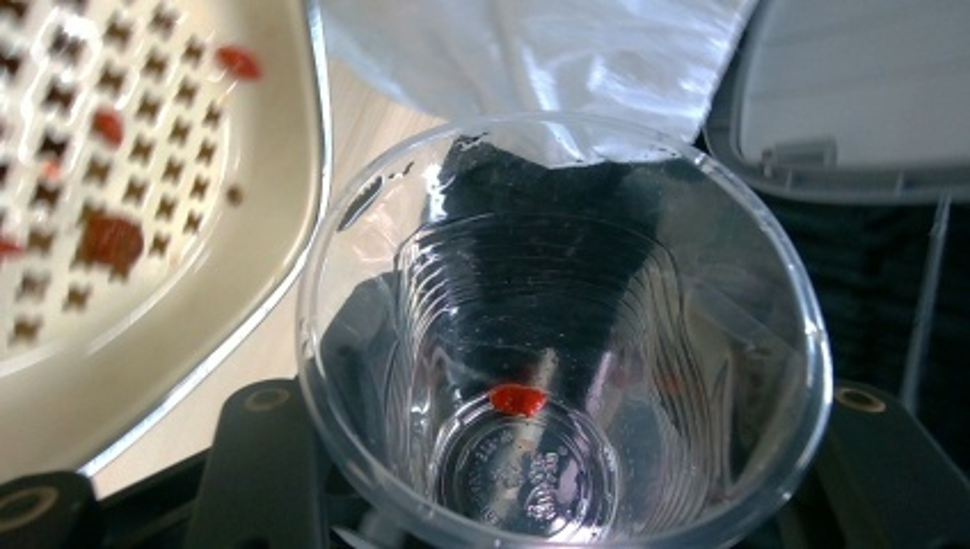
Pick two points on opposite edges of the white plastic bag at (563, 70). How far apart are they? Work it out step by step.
Physical size ≈ 14.7 cm
Edges: (355, 70), (724, 70)
Apparent size = 724 - 355 = 369 px
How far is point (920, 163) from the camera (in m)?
0.205
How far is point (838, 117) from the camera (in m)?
0.231
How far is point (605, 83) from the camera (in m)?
0.170
